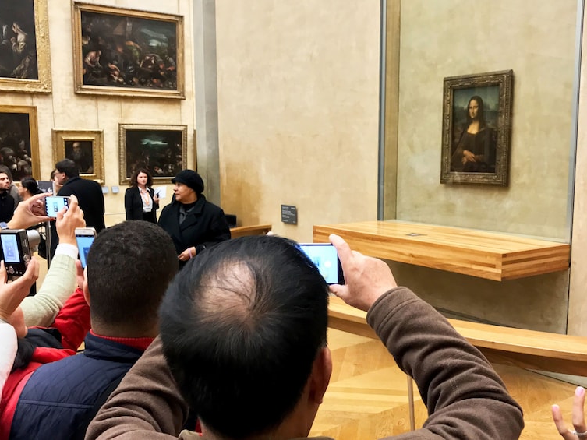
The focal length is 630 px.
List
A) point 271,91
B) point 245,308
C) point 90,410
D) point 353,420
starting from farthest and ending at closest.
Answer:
point 271,91 > point 353,420 > point 90,410 > point 245,308

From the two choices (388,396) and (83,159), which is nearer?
(388,396)

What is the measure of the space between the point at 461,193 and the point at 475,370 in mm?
6254

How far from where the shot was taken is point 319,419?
519cm

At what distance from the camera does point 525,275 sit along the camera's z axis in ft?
18.4

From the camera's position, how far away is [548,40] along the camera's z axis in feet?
19.9

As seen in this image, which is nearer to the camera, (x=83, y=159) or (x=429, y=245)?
(x=429, y=245)

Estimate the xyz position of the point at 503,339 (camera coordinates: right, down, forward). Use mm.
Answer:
(1062, 604, 3151)

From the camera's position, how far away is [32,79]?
13.3 m

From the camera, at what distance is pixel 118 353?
6.51ft

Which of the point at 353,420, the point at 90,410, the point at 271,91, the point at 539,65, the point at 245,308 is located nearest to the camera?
the point at 245,308

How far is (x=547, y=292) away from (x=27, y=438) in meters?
5.30

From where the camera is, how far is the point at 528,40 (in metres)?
6.31

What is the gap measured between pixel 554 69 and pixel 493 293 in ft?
7.81

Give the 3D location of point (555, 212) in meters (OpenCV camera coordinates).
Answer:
(2.59, -0.08, 6.12)

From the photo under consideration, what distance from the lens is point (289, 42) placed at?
9449 mm

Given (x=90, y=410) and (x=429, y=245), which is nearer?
(x=90, y=410)

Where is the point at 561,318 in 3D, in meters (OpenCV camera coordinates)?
(2.58, 0.95, 5.96)

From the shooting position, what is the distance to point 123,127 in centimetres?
1425

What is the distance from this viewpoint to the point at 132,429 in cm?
120

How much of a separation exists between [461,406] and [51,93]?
13.8 meters

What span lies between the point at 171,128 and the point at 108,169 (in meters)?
1.70

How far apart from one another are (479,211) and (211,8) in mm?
6748
